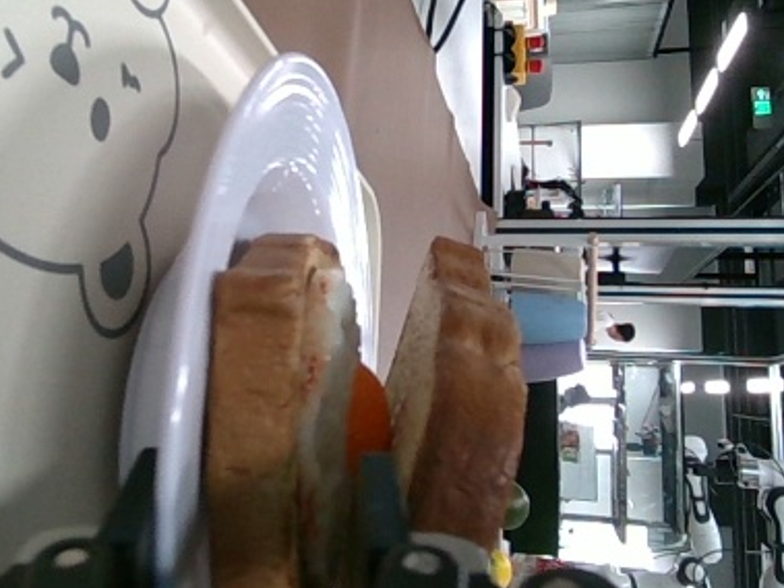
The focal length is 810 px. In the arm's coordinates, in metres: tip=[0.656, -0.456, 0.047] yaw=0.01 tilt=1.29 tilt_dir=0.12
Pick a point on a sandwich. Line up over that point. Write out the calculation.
Sandwich: at (292, 398)
Where the gripper would land: (264, 524)
Gap right in the image ≈ -0.008 m, ignoring height (the point only appears right of the landing spot because of the viewpoint)
Gap up in the image ≈ 0.028 m
Image right, in the arm's axes = (cos(yaw), sin(yaw)) = (cos(0.01), sin(0.01)) = (1.000, 0.010)
Image up, in the arm's axes = (-sin(yaw), cos(yaw)) = (-0.010, 1.000)
Move = gap right * image right + gap up * image up = -0.008 * (1.000, 0.010) + 0.028 * (-0.010, 1.000) = (-0.008, 0.028) m
New position = tip + move = (0.656, -0.456) + (-0.008, 0.028) = (0.648, -0.428) m
Distance to move = sqrt((-0.008)^2 + 0.028^2) = 0.029 m
Already lined up (within 0.02 m)? 0.029 >= 0.02, so no
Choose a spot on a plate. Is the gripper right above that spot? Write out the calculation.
Plate: at (282, 174)
Where the gripper would land: (264, 524)
Gap right in the image ≈ 0.060 m
Gap up in the image ≈ 0.076 m
Image right, in the arm's axes = (cos(yaw), sin(yaw)) = (cos(0.01), sin(0.01)) = (1.000, 0.010)
Image up, in the arm's axes = (-sin(yaw), cos(yaw)) = (-0.010, 1.000)
Move = gap right * image right + gap up * image up = 0.060 * (1.000, 0.010) + 0.076 * (-0.010, 1.000) = (0.059, 0.077) m
New position = tip + move = (0.656, -0.456) + (0.059, 0.077) = (0.715, -0.379) m
Distance to move = sqrt(0.059^2 + 0.077^2) = 0.097 m
Lined up (within 0.02 m)? 0.097 >= 0.02, so no
